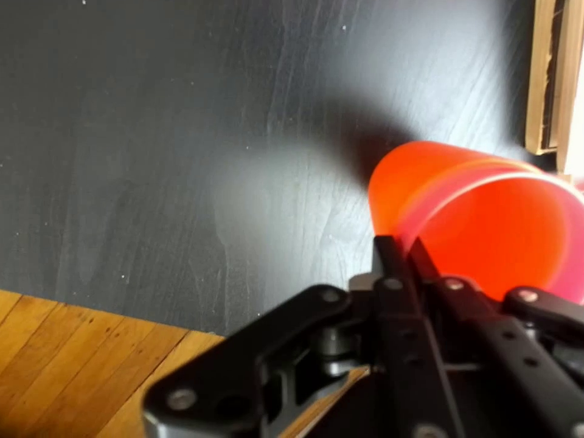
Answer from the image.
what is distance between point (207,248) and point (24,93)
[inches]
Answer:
~5.2 in.
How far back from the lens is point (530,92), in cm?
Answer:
~26.0 cm.
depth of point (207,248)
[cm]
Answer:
~28.8 cm.
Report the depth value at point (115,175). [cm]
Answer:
~26.9 cm.
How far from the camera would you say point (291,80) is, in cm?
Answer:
~25.4 cm.
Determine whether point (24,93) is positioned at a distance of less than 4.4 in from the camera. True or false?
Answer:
False.
